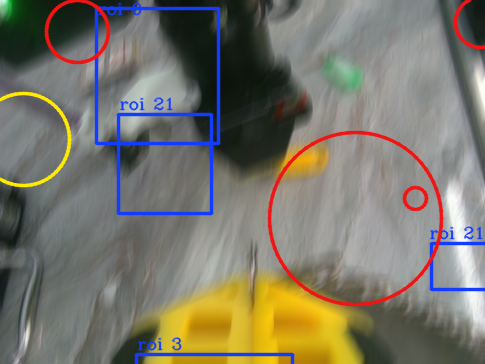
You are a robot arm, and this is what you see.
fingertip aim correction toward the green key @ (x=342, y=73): 3.6 inches to the right, 1.7 inches up.
